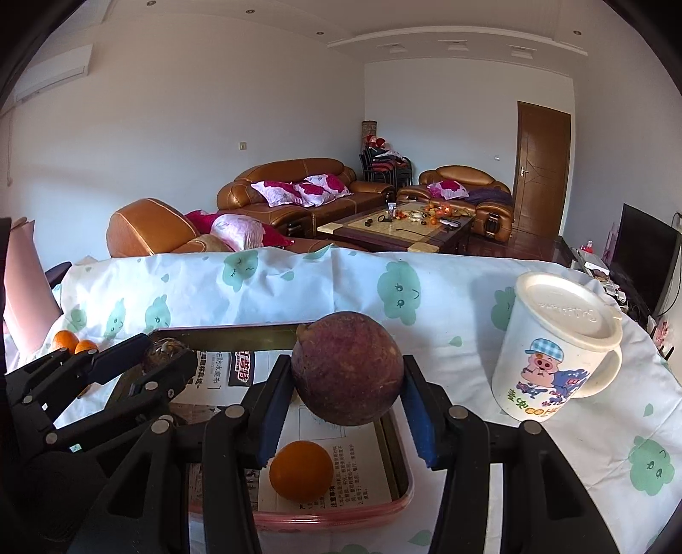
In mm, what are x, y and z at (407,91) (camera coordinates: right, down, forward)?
(1050, -3354, 3309)

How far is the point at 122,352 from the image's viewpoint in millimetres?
118

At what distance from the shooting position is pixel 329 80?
2971mm

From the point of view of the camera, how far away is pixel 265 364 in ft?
0.719

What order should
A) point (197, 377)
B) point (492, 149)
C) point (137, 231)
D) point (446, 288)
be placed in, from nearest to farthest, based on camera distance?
point (197, 377) < point (446, 288) < point (137, 231) < point (492, 149)

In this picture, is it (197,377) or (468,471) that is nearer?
(468,471)

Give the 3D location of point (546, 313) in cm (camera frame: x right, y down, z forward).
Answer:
(12.9, 1.3, 13.0)

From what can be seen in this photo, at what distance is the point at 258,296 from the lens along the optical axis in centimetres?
25.8

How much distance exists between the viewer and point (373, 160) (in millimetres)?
3702

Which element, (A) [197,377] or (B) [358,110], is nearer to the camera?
(A) [197,377]

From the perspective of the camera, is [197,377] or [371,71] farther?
[371,71]

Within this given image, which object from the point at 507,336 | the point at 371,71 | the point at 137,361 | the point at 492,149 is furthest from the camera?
the point at 371,71

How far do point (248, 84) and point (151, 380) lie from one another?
10.635 feet

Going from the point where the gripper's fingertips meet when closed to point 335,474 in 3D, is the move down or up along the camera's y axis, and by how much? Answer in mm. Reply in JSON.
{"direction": "down", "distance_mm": 78}

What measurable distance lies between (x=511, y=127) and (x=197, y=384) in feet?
14.781

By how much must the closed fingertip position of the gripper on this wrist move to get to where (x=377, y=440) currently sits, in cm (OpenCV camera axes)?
(2.2, 6.4, 2.9)

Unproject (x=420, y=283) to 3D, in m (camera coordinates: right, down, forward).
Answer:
(0.077, -0.011, 0.258)

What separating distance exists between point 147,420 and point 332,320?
9.3cm

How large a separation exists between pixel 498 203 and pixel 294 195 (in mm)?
2439

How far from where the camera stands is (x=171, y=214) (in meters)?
1.053

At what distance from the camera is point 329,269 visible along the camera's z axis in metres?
0.270

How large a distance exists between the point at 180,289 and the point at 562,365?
0.367 m

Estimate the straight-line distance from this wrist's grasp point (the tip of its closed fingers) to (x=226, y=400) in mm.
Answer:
126

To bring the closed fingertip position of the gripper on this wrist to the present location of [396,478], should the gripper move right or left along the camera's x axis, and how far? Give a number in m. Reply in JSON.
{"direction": "right", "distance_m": 0.031}

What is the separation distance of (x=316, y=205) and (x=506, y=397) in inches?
99.41

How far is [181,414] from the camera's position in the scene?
16.9 centimetres

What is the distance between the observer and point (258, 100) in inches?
89.79
